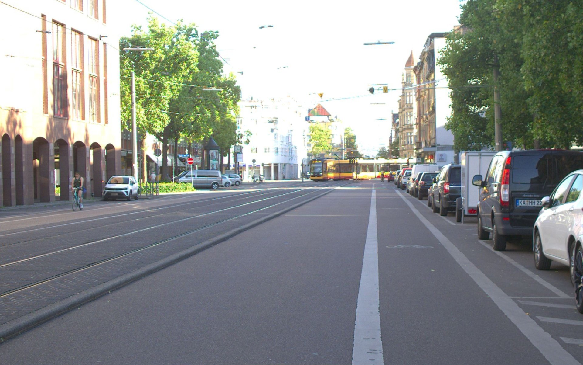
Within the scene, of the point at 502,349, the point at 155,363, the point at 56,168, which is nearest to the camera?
the point at 155,363

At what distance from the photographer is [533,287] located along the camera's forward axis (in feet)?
43.3

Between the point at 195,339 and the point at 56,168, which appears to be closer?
the point at 195,339

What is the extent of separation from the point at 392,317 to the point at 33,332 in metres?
3.61

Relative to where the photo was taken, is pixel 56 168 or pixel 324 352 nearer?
pixel 324 352

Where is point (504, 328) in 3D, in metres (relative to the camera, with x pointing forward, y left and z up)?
(9.87, -2.04, -1.41)

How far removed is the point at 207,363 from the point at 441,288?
556cm

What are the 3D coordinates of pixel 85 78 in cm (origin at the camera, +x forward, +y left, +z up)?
(6434, 1260, 615)

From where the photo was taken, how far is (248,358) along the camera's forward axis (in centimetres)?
842

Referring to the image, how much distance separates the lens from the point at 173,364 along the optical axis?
319 inches

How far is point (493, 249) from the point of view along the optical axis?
62.6ft

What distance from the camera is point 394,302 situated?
38.6ft

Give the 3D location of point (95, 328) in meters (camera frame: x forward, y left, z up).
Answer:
(9.92, 1.85, -1.42)

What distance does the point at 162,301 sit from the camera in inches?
468

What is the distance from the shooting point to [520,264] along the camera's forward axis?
641 inches

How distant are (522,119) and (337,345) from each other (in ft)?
153

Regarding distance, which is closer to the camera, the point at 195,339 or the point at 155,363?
the point at 155,363

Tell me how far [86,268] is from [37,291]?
2.72 metres

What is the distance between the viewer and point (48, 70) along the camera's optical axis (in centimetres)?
5632

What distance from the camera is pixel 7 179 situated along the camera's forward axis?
164 ft

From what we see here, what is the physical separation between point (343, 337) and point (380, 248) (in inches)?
395

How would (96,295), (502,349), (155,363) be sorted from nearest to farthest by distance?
(155,363)
(502,349)
(96,295)

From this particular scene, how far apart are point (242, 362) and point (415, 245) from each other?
1238 centimetres
